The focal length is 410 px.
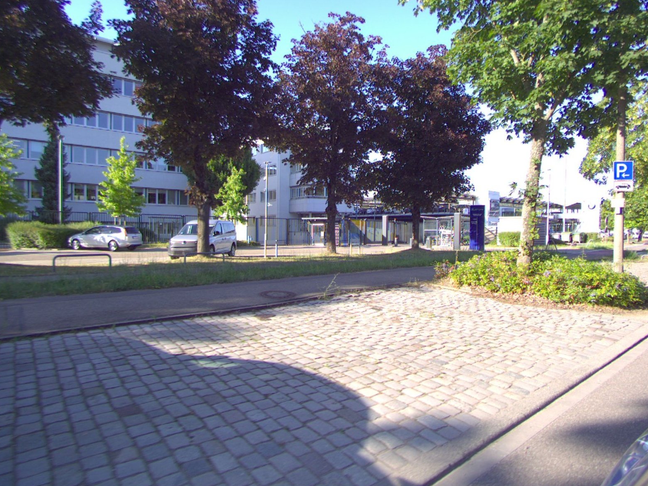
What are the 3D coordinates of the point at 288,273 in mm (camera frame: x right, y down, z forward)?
(-989, 804, 11387)

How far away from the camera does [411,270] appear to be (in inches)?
516

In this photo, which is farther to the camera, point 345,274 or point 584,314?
point 345,274

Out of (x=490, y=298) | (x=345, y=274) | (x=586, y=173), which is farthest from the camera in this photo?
(x=586, y=173)

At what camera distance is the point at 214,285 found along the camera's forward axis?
9362 mm

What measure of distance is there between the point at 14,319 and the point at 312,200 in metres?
50.8

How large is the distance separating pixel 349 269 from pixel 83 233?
19.2m

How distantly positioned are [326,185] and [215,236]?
20.0 feet

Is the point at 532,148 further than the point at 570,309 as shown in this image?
Yes

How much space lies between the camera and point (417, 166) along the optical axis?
2220 cm

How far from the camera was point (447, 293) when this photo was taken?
9.45 metres

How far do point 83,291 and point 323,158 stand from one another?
15.5 meters

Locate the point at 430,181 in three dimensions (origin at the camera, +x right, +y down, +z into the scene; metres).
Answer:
(5.52, -3.06, 21.20)

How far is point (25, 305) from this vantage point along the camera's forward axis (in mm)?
6636

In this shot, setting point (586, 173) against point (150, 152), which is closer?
point (150, 152)

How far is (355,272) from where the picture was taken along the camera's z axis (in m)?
12.4

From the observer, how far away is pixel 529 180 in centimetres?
974

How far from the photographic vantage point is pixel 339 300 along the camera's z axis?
831cm

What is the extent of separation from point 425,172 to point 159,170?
112ft

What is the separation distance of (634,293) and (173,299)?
30.8 ft

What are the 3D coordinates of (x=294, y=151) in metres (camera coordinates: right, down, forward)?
(-1.61, -4.74, 22.03)

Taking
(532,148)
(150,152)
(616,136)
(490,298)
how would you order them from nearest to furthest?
(490,298), (532,148), (150,152), (616,136)

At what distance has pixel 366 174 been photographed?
23.3 meters
